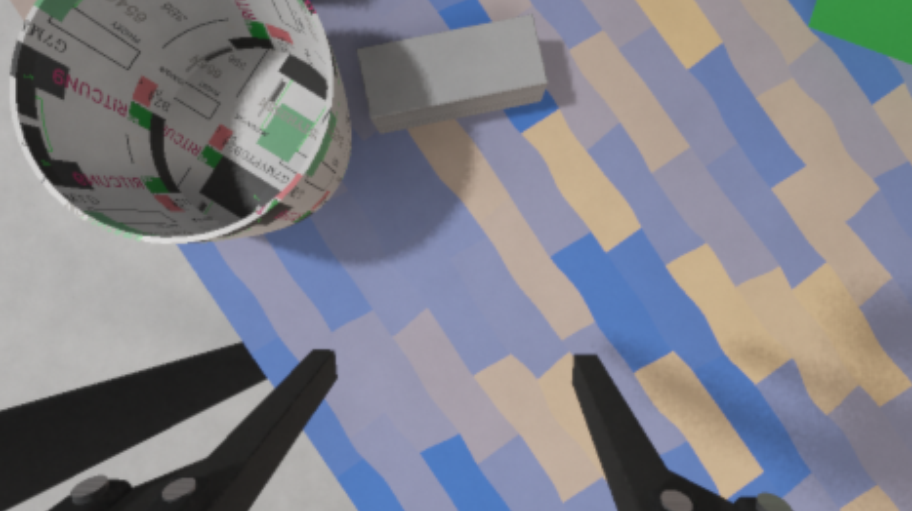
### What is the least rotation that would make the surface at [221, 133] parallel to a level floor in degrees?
0

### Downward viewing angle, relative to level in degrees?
86

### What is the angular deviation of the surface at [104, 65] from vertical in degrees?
10

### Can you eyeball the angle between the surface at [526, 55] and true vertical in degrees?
90

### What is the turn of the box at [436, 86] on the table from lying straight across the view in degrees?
12

